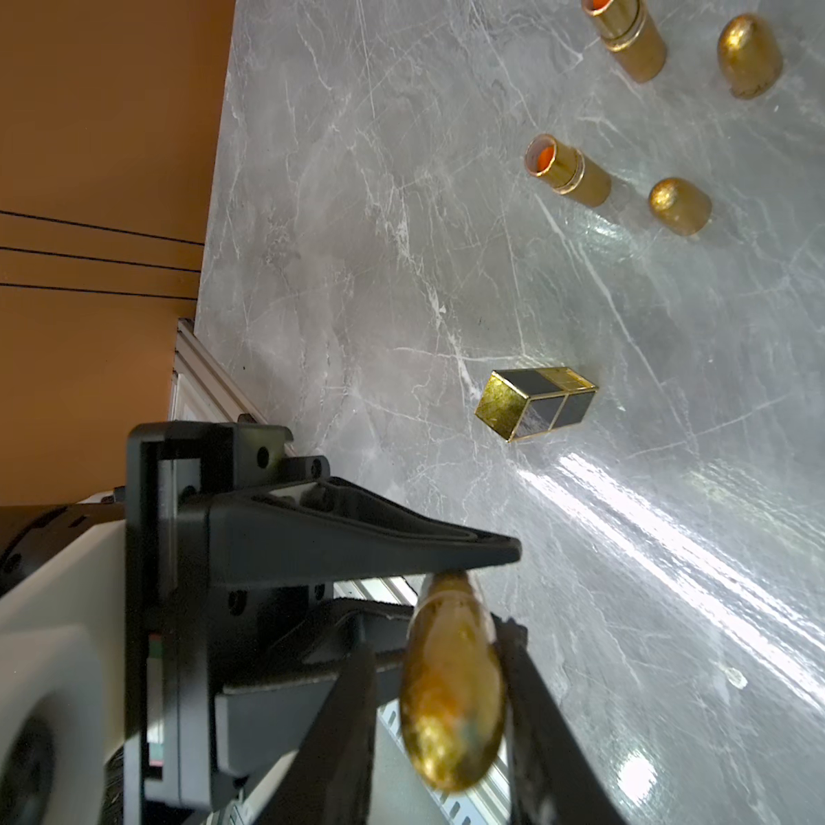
What is the distance that the fingertips are from the gold-black box at <533, 402>? -> 12.6cm
What is the distance that the fingertips are from the bullet-shaped gold cap at <749, 47>? -> 22.6cm
